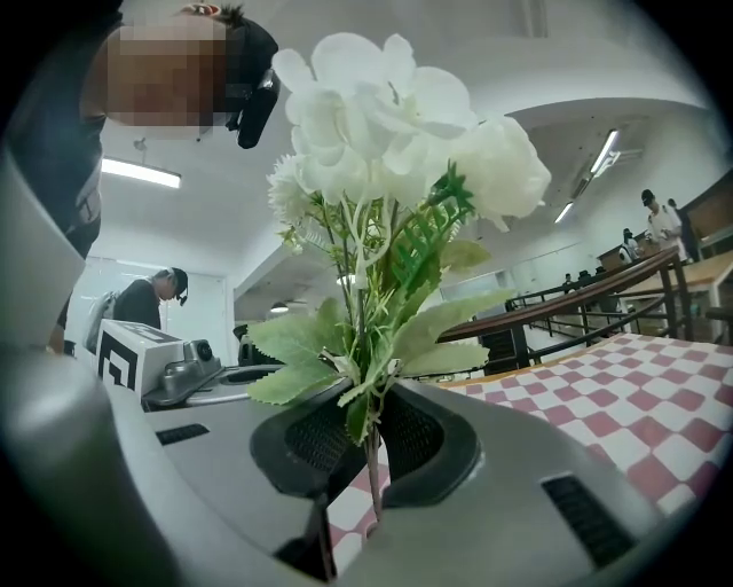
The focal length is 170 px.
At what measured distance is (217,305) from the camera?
225.5 centimetres

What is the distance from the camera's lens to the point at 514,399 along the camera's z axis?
14.88 inches

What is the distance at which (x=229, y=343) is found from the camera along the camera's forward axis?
87.82 inches

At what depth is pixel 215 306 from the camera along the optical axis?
2.238m

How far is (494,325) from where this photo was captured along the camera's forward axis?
714mm

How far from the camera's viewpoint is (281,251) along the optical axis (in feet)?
6.155

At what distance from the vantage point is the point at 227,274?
2.460 meters

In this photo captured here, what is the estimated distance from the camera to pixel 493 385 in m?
0.515

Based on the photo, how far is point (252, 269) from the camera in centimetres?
218.3
